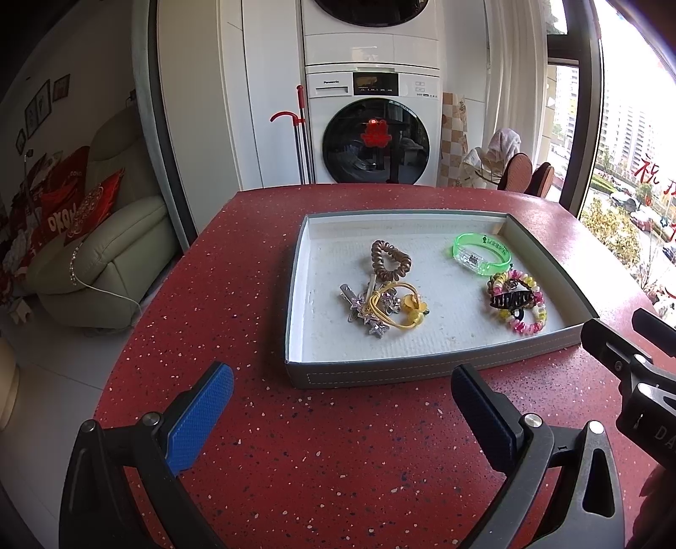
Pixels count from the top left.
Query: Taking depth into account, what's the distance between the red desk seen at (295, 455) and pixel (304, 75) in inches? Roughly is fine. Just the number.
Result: 48
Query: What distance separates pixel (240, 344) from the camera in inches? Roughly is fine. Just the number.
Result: 8
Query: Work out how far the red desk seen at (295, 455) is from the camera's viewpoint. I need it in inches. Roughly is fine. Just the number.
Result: 6
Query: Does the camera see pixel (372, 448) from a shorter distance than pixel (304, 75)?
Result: Yes
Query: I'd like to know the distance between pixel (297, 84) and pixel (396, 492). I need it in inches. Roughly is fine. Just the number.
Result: 50
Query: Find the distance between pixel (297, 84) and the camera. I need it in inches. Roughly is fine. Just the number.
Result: 34
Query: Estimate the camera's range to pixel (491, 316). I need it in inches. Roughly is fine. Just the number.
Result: 8
